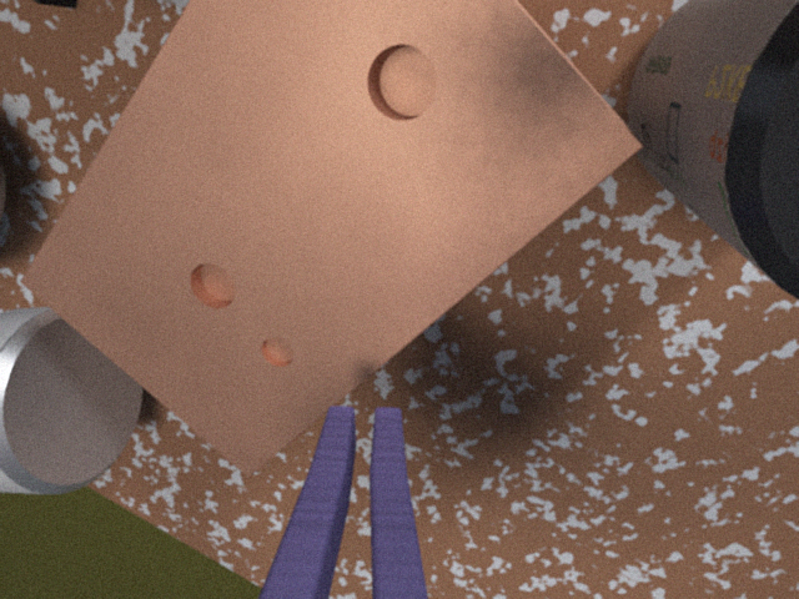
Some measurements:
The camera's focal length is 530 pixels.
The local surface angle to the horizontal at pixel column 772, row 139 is 0 deg.
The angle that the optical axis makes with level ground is 63 deg.
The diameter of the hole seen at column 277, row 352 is 0.4 in.
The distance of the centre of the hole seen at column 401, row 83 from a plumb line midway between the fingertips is 3.5 in.
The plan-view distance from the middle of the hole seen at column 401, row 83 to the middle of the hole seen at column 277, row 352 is 3.7 in.
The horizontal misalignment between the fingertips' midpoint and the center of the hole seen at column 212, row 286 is 2.5 in.
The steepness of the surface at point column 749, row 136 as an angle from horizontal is 45 deg.
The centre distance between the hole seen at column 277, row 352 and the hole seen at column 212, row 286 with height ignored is 1.2 in.
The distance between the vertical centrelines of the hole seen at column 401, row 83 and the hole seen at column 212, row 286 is 3.4 in.
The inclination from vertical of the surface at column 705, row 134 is 0 deg.
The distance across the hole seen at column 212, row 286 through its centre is 0.6 in.
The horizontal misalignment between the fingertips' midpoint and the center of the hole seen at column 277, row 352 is 1.5 in.
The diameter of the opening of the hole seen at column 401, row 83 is 0.7 in.
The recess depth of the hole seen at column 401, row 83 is 0.5 in.
